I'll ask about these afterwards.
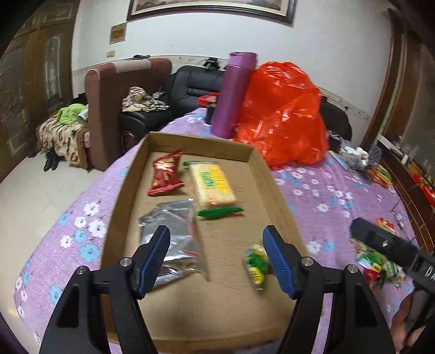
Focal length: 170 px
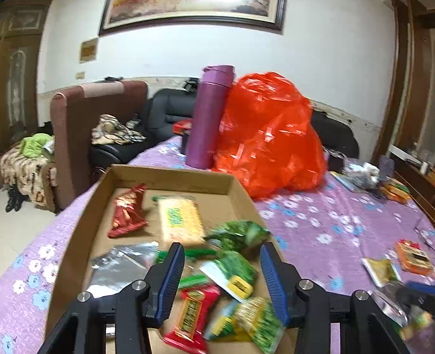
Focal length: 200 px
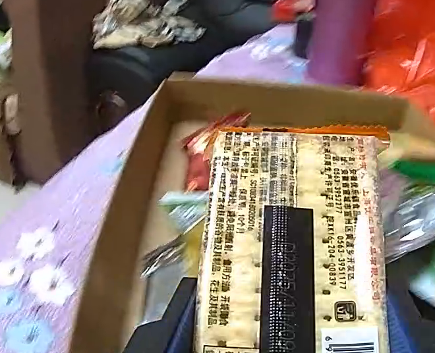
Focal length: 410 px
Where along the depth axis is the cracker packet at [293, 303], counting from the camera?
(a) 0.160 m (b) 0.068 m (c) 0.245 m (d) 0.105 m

d

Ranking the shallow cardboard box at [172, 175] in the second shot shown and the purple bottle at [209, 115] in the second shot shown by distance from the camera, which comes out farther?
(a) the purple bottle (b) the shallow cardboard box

a

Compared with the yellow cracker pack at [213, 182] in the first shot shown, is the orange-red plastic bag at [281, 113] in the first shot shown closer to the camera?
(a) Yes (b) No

b

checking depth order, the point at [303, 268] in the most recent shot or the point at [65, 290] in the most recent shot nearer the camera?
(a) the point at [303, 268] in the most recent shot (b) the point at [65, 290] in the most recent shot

a

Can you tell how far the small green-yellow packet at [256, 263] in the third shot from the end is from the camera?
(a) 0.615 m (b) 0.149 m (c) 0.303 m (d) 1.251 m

b

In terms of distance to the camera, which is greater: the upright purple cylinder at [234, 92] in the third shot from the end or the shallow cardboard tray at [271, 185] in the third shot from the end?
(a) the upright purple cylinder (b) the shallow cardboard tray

a

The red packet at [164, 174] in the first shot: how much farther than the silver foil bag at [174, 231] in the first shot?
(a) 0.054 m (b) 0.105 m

a

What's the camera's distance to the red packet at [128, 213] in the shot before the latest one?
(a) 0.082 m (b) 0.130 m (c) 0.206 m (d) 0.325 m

c

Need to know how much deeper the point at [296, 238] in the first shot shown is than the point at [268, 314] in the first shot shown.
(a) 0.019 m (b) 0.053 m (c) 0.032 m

b

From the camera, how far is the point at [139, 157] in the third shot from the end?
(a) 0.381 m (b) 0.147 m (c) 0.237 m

c

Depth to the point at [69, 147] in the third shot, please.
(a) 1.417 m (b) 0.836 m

a

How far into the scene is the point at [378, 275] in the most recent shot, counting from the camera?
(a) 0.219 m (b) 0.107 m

b

